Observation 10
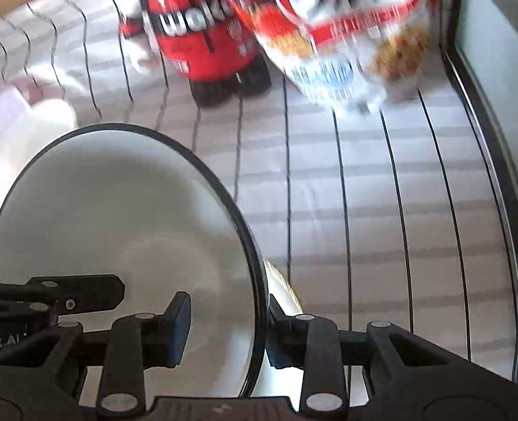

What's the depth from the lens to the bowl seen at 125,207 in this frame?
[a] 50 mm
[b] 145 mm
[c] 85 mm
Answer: b
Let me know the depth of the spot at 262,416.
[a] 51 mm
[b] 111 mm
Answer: a
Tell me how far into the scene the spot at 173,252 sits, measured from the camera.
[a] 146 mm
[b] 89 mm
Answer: a
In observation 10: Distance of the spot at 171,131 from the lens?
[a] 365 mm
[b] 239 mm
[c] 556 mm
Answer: a
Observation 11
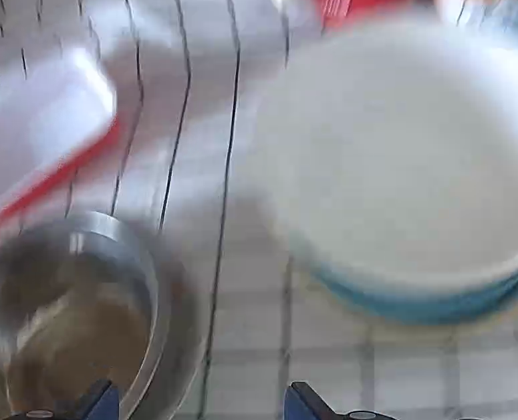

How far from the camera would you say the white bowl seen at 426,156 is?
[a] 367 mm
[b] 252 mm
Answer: b
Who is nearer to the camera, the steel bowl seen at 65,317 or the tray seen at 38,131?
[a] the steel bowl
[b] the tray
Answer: a
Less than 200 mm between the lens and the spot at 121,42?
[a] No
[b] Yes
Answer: a
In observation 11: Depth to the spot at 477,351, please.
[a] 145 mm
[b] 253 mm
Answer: b
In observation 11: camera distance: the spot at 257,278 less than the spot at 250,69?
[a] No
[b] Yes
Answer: b
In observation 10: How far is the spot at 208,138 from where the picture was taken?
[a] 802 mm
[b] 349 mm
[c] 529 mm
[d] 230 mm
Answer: b
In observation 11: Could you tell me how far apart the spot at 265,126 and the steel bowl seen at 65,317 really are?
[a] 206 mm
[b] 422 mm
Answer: a
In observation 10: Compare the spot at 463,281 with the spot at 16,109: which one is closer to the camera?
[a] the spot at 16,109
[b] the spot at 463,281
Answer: b
